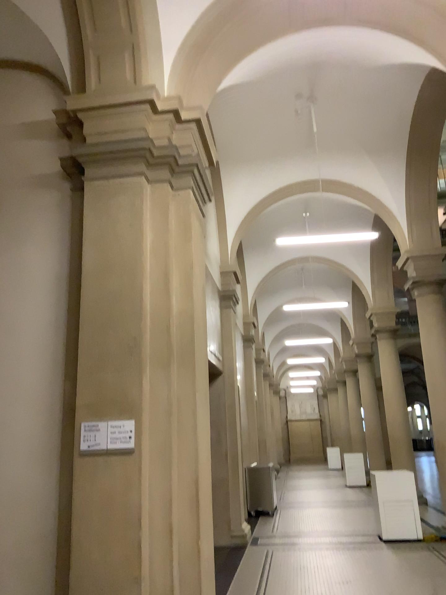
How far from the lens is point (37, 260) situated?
4.62 metres

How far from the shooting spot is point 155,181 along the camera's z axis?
4.50m

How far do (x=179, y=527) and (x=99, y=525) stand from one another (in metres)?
0.60

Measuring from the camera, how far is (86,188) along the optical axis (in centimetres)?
446

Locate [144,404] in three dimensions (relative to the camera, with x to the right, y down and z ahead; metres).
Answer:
(-0.63, 0.85, 3.89)

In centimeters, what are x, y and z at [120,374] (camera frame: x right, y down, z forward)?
(-82, 62, 394)

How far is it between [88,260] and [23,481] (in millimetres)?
1899

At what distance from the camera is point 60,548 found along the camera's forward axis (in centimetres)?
372

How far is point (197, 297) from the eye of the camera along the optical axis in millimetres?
4676

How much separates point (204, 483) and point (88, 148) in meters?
3.08

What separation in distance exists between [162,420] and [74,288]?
1472 mm

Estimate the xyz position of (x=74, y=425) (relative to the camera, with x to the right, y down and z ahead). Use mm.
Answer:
(-1165, 1008, 3867)

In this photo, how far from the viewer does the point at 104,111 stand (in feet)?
15.1

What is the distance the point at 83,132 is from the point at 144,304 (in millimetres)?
1783

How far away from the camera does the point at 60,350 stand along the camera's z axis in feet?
14.3

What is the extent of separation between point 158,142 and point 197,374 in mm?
2163

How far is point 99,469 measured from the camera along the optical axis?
376 cm

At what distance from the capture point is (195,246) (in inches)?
189
